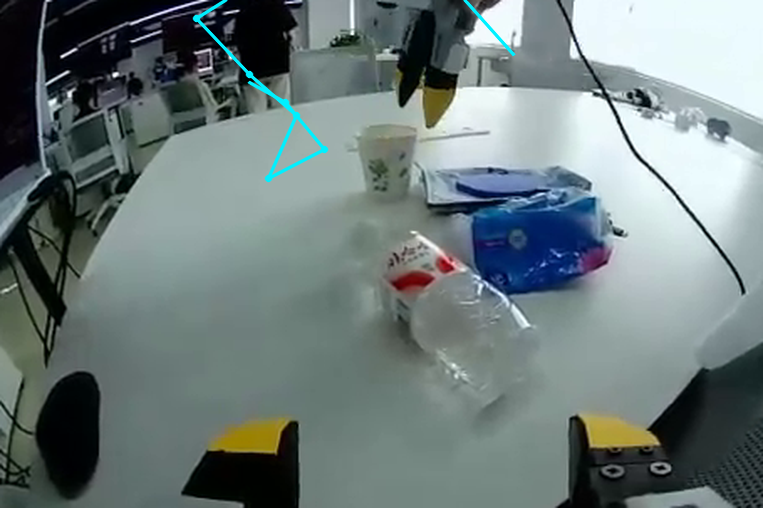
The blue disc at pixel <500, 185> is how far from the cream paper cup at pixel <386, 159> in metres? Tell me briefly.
About 0.145 metres apart.
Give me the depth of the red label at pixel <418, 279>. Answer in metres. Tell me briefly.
Approximately 0.221 metres.
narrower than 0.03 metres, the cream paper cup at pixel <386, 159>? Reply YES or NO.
NO.
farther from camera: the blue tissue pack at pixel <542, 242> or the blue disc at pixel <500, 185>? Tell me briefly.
My answer is the blue disc.
